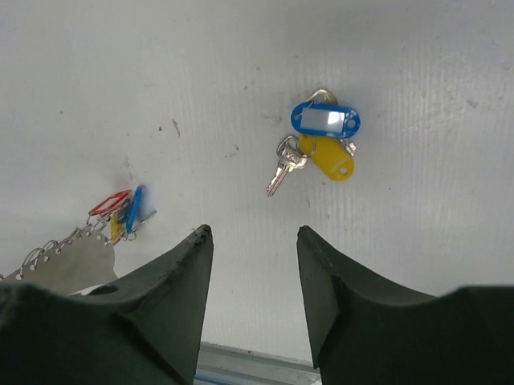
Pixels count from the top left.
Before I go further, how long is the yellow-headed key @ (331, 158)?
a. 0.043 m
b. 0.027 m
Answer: a
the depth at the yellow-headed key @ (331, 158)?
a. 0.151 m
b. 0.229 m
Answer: b
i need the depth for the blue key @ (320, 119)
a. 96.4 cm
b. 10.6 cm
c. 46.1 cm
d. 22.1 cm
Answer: d
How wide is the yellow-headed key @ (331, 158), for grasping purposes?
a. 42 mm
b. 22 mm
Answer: b
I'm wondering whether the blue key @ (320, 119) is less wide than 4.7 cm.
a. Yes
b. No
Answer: a
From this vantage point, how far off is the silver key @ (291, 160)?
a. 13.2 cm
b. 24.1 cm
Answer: b
